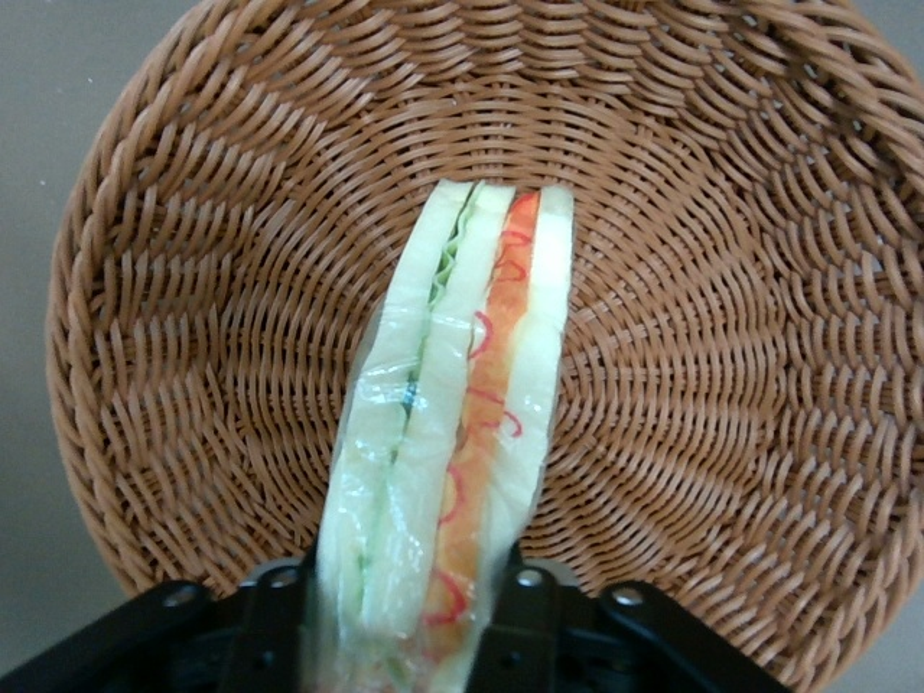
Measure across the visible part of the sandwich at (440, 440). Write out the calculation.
Physical span ≈ 5.3 cm
Edge pixels: (341, 423), (546, 459)
Span in pixels = √((546 − 341)² + (459 − 423)²) = 208 px
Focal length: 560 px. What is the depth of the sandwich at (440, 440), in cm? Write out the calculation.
Depth = focal length × physical span ÷ span in pixels = 560 × 5.3 ÷ 208 = 14.3 cm
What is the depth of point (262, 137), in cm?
18.4
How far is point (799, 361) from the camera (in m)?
0.211
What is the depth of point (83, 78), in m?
0.209
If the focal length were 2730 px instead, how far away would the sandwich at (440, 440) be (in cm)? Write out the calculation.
Depth = focal length × physical span ÷ span in pixels = 2730 × 5.3 ÷ 208 = 69.6 cm
